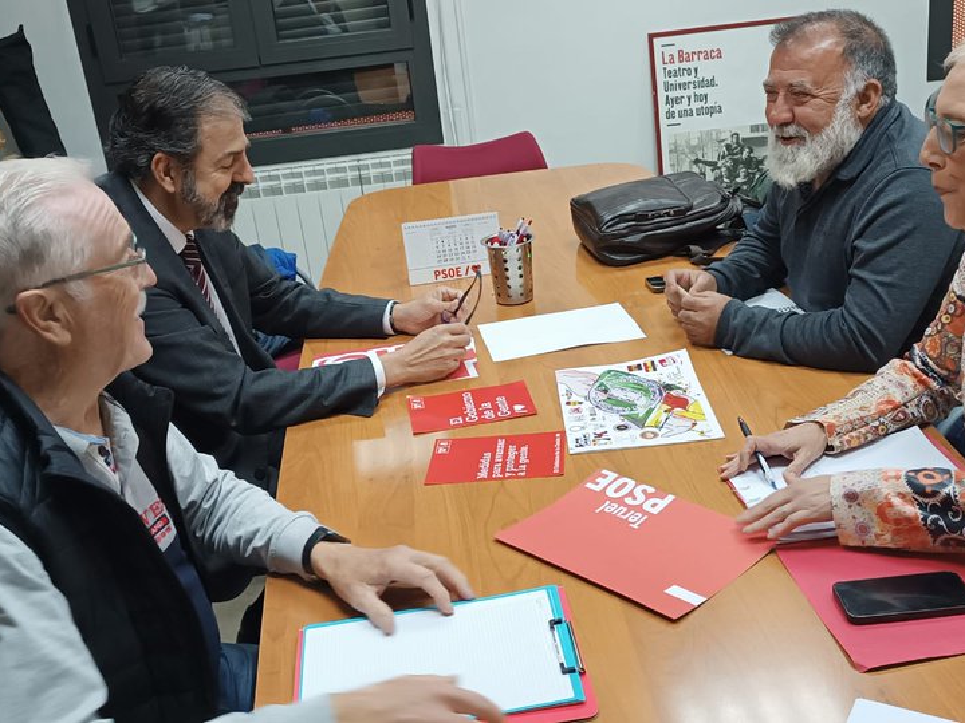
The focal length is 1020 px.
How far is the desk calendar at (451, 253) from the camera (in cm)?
251.8
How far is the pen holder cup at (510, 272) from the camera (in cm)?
225.3
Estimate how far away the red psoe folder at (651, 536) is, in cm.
135.2
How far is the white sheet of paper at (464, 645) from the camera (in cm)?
117.5
